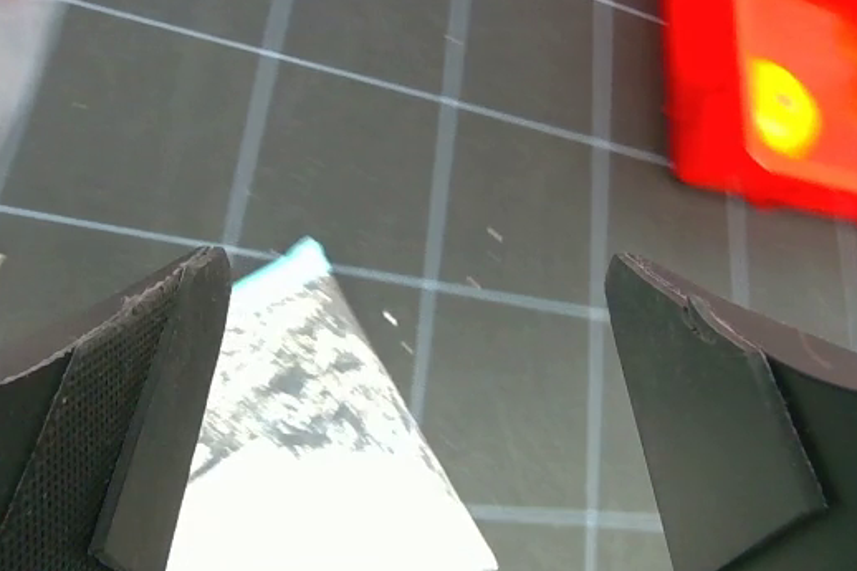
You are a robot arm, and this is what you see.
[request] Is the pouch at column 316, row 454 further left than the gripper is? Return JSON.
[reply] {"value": true}
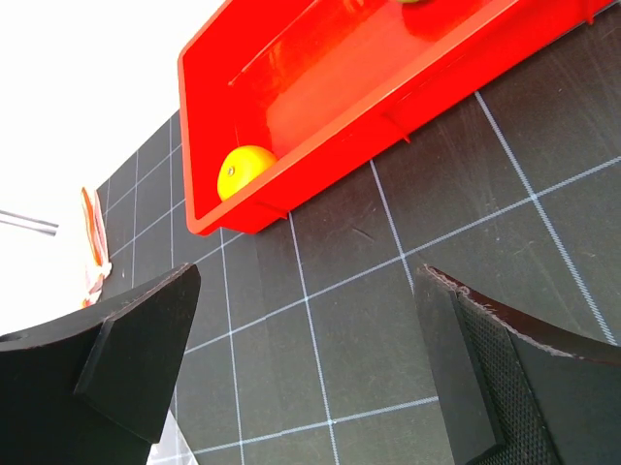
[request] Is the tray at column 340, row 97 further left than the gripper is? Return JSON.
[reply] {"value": false}
